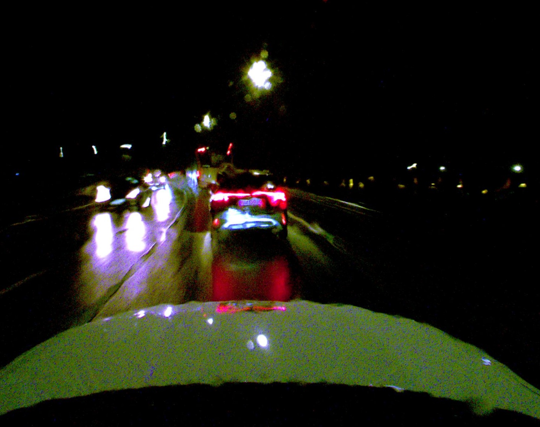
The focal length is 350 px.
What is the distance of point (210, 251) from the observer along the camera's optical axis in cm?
678

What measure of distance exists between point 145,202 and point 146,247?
933 centimetres

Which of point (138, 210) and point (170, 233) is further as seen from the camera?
point (138, 210)

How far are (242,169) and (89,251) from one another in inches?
129

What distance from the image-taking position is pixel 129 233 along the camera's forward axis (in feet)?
28.4

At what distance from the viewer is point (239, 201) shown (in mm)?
6935

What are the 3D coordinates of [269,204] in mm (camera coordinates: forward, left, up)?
(7012, 15, 176)

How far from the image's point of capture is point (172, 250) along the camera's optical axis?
6.74 metres

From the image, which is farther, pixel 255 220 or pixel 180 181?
pixel 180 181

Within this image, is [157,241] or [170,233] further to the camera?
[170,233]

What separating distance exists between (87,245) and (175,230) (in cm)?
224

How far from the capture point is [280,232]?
711 cm

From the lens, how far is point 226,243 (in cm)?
675

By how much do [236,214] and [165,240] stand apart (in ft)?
6.34

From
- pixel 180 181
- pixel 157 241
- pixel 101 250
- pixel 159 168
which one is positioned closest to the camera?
pixel 101 250

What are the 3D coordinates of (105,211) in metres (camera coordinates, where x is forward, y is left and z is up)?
(13.97, 6.66, 0.04)

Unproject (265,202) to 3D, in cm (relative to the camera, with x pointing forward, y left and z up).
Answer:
(702, 8, 21)

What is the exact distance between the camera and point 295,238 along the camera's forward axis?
750 cm

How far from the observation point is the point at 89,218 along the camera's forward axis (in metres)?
11.6

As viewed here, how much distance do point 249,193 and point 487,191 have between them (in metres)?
5.40

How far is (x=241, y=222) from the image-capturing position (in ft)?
22.6

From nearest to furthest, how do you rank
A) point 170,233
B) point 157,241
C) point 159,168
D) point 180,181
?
1. point 157,241
2. point 170,233
3. point 159,168
4. point 180,181

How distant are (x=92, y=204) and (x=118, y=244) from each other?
10436mm
